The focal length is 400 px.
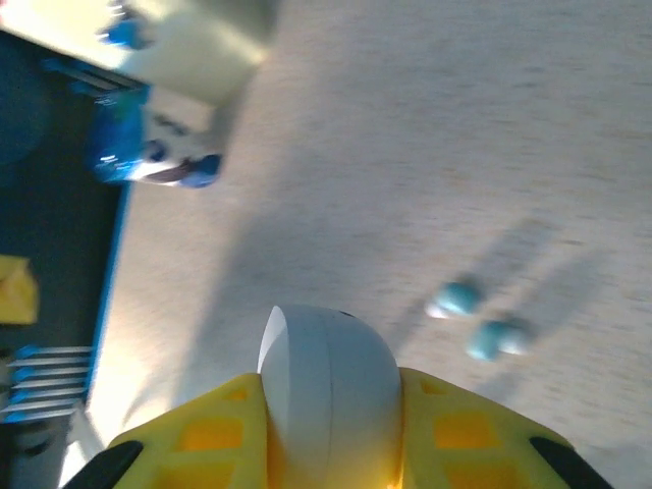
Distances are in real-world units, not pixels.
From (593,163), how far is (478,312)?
0.09 m

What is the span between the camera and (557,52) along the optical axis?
0.20 m

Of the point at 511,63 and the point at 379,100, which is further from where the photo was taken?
the point at 379,100

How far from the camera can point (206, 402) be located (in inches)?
2.98

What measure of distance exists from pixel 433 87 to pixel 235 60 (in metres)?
0.23

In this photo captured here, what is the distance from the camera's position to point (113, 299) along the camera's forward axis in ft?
2.07

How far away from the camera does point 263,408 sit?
74mm

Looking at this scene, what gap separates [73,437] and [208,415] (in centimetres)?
78.1

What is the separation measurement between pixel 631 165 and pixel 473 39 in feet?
0.39

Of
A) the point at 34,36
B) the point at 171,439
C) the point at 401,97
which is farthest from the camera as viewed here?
the point at 34,36

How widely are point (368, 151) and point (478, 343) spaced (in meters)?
0.15

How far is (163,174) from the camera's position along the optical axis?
0.41 m

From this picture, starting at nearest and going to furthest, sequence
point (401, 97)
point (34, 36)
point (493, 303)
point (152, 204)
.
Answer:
point (493, 303) → point (401, 97) → point (34, 36) → point (152, 204)

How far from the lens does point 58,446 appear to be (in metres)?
0.68

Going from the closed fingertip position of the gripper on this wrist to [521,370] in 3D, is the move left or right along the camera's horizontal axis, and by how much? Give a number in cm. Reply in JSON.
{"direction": "right", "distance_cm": 9.4}

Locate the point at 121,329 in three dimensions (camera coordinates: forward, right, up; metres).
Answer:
(0.586, -0.304, -0.120)

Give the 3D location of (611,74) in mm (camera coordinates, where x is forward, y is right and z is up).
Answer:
(185, 133, 81)

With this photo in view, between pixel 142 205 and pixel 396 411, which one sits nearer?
pixel 396 411

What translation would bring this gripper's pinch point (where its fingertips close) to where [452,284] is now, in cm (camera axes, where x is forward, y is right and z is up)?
(12.3, 6.7, 1.5)

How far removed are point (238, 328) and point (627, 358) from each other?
11.59 inches

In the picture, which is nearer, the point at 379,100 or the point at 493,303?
the point at 493,303

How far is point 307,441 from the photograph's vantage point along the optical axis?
0.07m

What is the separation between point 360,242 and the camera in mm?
281

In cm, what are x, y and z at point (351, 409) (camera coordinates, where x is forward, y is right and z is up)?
(7.1, 0.4, -2.9)

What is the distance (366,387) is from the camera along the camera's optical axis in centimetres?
7.5

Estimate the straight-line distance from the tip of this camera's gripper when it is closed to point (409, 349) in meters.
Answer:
0.16

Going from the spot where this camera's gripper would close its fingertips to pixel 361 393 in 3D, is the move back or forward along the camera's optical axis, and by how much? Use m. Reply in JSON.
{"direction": "back", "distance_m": 0.017}
